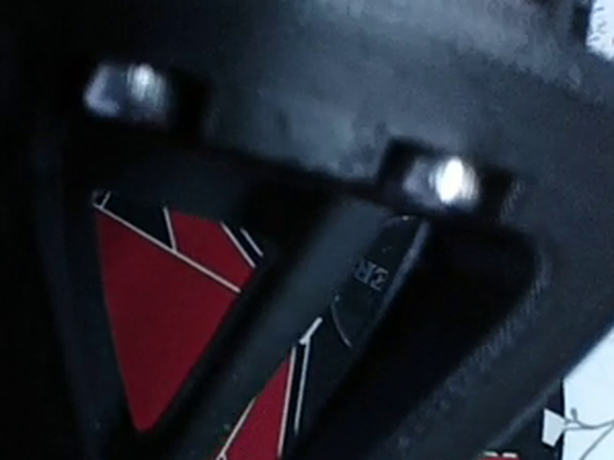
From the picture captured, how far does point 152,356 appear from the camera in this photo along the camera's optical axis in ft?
0.93

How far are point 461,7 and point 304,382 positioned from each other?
0.790ft

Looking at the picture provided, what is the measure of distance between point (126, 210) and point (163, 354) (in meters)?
0.06

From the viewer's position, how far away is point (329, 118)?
4.4cm

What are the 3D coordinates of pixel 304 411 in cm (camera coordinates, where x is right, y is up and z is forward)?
(0.0, -7.1, 26.9)

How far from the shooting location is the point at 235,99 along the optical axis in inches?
1.68

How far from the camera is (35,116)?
3.9cm

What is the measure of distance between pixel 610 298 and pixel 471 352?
12mm

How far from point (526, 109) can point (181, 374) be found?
0.25m

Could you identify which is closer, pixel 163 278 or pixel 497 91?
pixel 497 91

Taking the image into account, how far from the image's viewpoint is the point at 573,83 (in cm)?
4.3

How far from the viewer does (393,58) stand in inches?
1.63

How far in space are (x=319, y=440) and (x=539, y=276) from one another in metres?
0.03

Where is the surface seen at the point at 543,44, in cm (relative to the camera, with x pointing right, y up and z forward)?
(1.5, 1.2, 4.2)

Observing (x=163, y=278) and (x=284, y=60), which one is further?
(x=163, y=278)

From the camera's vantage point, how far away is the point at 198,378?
114 millimetres

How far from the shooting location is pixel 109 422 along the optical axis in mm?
111

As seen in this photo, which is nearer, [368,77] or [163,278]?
[368,77]

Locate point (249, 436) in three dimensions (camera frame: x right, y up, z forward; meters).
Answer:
(-0.022, -0.082, 0.270)

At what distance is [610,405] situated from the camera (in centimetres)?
25.3
